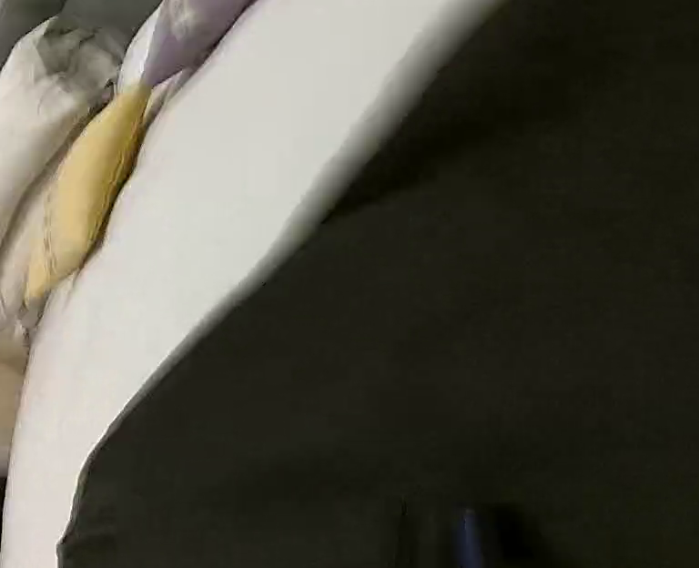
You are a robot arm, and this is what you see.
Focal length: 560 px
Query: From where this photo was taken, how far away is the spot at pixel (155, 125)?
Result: 109.0cm.
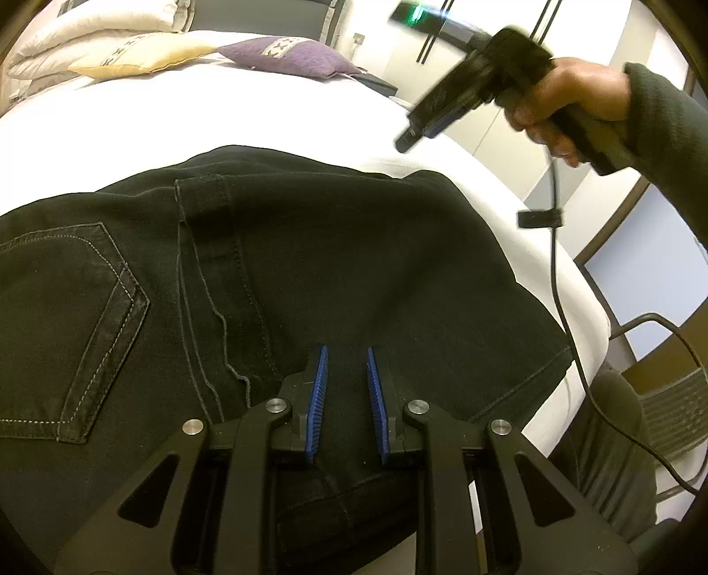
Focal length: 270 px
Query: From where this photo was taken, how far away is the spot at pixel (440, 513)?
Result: 4.1cm.
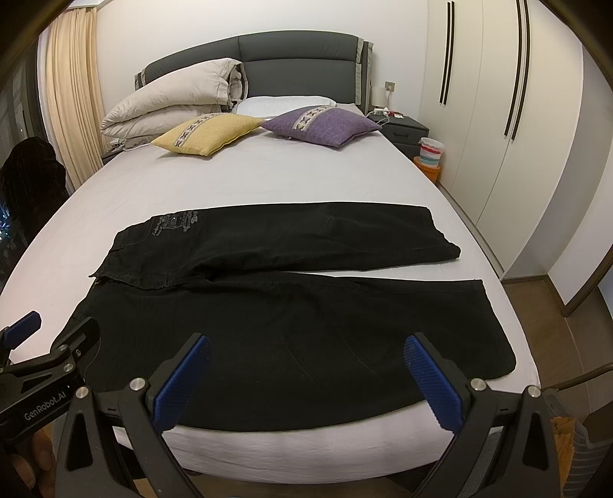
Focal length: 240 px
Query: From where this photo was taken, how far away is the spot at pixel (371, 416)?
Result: 19.6cm.
